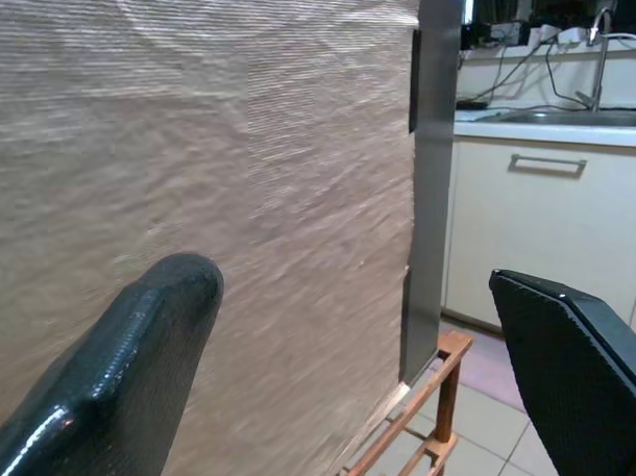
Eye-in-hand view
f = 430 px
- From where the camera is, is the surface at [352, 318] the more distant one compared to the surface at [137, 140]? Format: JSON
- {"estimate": true}
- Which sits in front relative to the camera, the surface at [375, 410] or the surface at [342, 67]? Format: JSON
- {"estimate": "surface at [342, 67]"}
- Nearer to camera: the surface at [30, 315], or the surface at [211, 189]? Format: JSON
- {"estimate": "surface at [30, 315]"}
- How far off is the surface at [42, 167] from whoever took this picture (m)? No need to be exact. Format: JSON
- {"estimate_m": 0.15}
